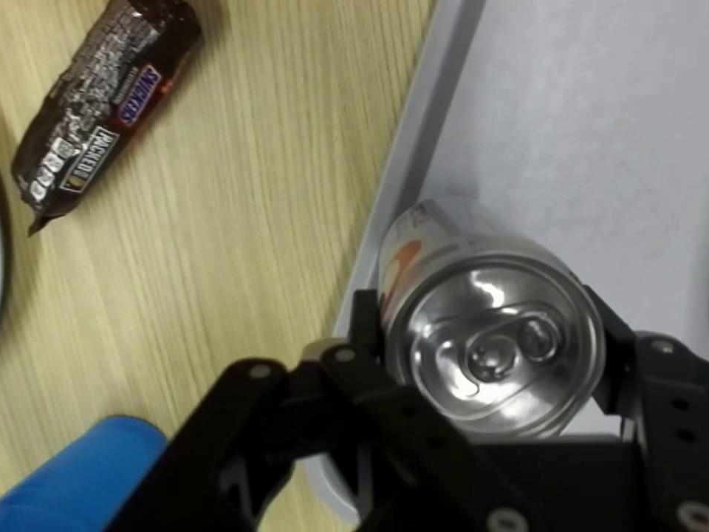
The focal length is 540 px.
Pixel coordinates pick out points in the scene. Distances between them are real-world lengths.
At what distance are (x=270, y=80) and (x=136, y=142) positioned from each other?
0.076m

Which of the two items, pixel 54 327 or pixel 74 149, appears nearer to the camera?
pixel 74 149

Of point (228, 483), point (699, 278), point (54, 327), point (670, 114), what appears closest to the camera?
point (228, 483)

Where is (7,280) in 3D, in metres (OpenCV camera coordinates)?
(-0.193, 0.008, 0.307)

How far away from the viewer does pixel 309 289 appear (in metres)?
0.290

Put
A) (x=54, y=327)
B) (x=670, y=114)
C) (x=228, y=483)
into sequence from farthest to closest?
1. (x=54, y=327)
2. (x=670, y=114)
3. (x=228, y=483)

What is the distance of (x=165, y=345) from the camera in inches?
12.17

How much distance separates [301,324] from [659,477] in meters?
0.233

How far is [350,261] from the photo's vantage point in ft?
0.927

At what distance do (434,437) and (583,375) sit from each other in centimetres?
7.1

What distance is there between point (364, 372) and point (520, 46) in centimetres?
18.9

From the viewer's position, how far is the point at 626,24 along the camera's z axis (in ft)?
0.762

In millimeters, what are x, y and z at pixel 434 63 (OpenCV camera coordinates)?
(35, -89, 235)

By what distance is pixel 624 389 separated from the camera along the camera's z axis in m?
0.133

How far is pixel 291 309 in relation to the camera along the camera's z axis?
11.58 inches

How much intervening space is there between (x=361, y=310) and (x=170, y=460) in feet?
0.246

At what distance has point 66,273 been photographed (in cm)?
30.2

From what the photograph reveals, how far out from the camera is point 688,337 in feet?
0.894

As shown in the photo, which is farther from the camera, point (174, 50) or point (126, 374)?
point (126, 374)

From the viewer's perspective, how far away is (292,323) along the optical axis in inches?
11.69

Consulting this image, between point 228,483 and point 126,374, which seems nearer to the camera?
point 228,483

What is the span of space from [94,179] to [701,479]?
0.885 feet

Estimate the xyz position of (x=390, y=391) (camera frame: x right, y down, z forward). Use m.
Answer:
(0.007, 0.023, 0.101)
